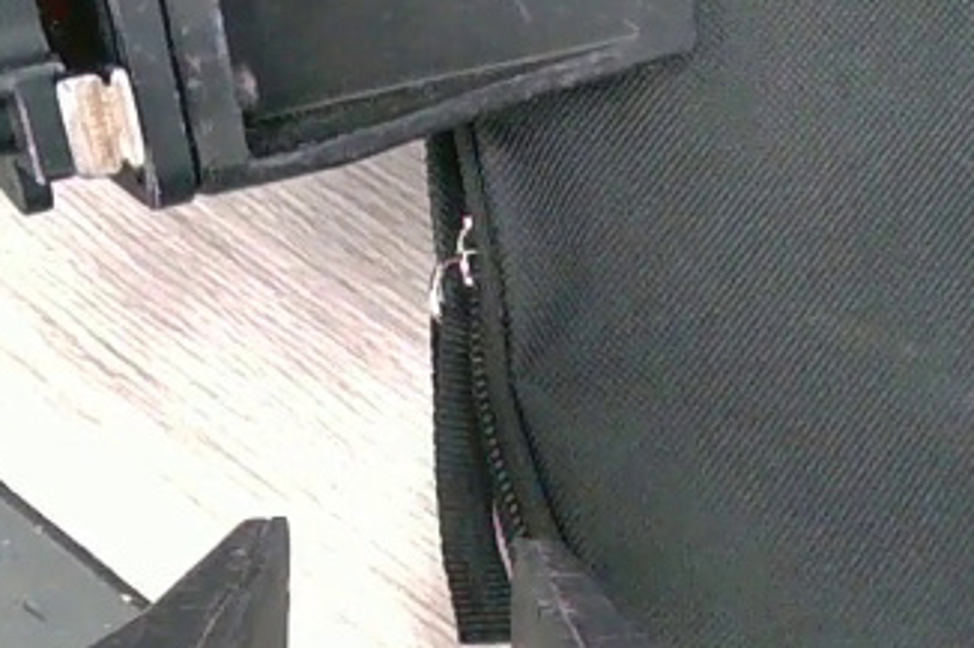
[INFO] end effector lateral offset to the bag located at <912, 329>: right by 0.08 m
[INFO] the bag located at <912, 329> depth along approach from the gripper tips: 0.04 m
